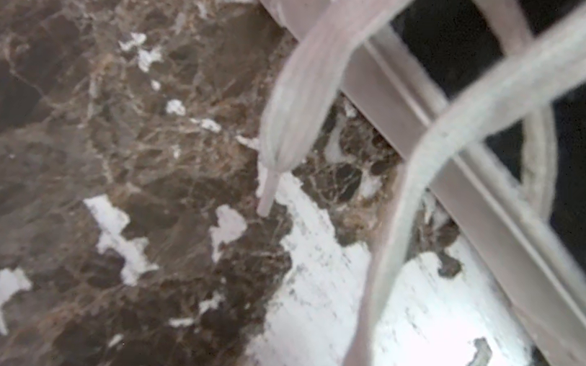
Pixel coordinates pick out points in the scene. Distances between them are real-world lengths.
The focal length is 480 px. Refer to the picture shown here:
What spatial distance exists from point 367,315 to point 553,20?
0.240 ft

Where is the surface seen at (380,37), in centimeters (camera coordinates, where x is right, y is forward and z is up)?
(1.6, 8.6, 2.5)

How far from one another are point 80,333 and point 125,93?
51mm

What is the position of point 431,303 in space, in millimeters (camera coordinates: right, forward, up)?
(35, 121, -29)

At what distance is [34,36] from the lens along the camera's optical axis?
11.5cm

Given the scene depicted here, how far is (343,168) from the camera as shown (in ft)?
0.394

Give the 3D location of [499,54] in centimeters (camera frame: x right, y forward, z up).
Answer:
(3.3, 7.3, 1.9)

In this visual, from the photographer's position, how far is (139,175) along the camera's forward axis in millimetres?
115

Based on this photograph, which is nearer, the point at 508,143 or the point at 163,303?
the point at 508,143

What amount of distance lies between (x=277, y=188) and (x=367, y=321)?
3.7 cm

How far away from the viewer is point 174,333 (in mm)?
114

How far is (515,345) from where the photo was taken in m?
0.122

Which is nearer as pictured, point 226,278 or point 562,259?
point 562,259

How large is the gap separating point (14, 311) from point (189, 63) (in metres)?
0.063

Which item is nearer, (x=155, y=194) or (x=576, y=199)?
(x=576, y=199)

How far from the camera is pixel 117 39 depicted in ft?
0.382

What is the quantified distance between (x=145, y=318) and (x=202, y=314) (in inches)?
0.48

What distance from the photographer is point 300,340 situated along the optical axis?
117 mm

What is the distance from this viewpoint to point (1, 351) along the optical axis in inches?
4.36

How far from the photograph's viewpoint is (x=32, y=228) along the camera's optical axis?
11.3cm

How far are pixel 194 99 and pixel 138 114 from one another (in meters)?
0.013
